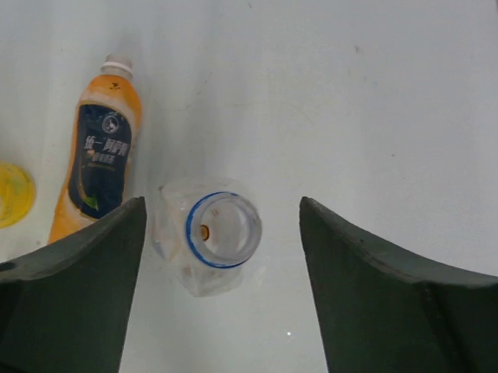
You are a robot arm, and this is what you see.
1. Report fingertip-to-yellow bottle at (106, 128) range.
0.207m
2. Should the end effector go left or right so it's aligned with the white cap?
left
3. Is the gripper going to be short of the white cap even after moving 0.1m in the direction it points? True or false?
true
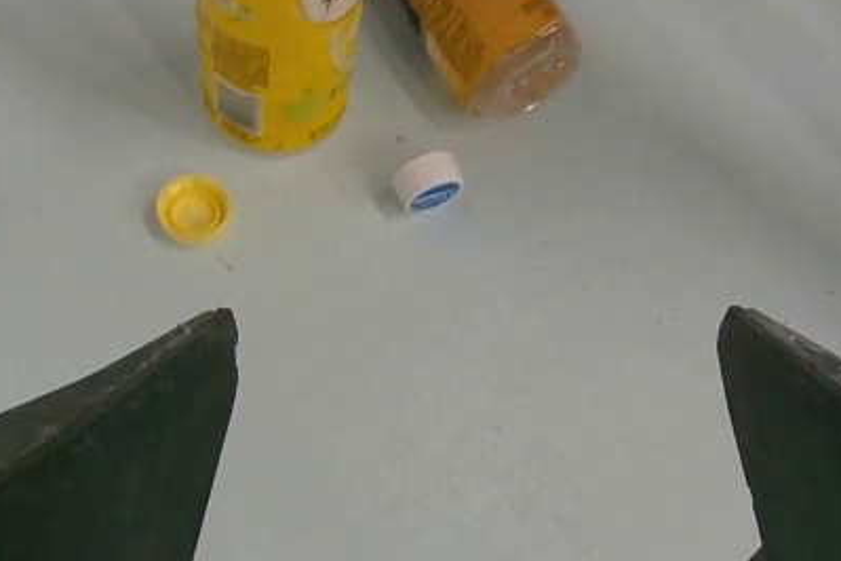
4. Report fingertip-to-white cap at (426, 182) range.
0.222m
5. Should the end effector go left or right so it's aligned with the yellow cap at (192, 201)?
left
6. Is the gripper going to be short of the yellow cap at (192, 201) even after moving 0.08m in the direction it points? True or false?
true
